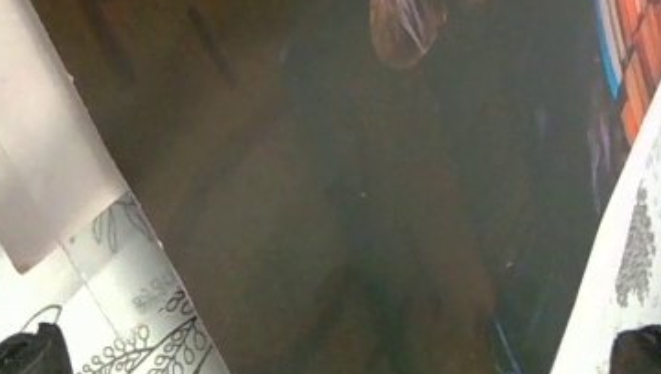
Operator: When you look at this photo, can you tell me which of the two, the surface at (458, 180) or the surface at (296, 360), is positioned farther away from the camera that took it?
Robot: The surface at (458, 180)
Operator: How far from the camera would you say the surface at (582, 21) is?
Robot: Around 283 millimeters
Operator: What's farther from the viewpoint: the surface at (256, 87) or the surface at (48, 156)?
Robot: The surface at (256, 87)
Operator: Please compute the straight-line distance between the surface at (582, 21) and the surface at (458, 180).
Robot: Around 115 millimeters
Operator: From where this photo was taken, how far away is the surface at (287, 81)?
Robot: Around 148 millimeters
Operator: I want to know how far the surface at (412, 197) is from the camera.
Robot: Around 184 millimeters
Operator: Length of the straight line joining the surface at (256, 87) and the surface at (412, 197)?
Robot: Around 57 millimeters
